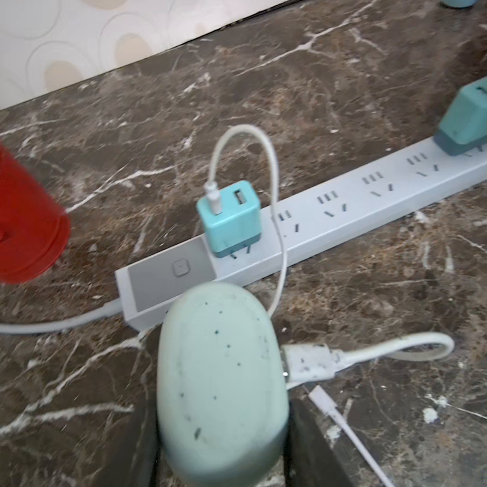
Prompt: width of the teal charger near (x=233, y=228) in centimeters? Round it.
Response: 4 centimetres.

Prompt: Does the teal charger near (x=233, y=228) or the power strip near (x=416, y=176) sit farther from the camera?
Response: The power strip.

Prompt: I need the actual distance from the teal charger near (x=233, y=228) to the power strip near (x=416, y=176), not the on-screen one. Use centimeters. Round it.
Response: 16 centimetres.

